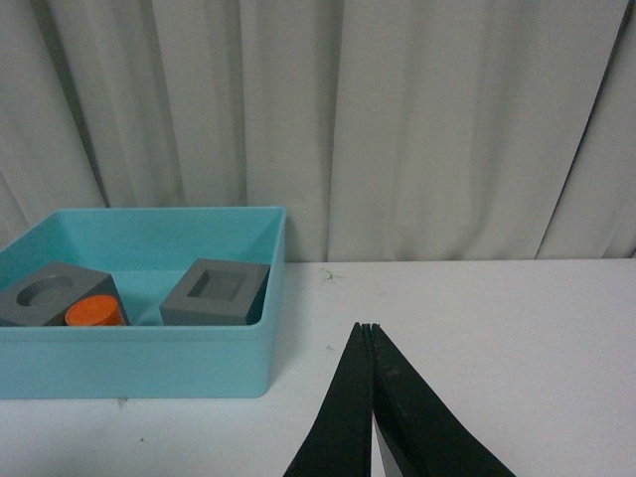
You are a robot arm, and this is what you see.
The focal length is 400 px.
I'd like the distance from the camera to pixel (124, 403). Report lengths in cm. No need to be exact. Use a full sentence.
Looking through the camera, pixel (124, 403) is about 39cm away.
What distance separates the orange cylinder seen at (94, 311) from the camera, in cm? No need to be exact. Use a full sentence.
From the lens, the orange cylinder seen at (94, 311) is about 38cm away.
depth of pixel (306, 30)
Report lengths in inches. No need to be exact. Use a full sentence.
From where the picture was taken, pixel (306, 30) is about 17in away.
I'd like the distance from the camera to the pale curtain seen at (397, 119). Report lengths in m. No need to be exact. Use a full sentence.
In this image, the depth of the pale curtain seen at (397, 119) is roughly 0.47m.
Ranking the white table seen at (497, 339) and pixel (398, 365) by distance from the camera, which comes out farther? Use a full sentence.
Of the white table seen at (497, 339) and pixel (398, 365), the one farther from the camera is the white table seen at (497, 339).
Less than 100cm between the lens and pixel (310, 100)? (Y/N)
Y
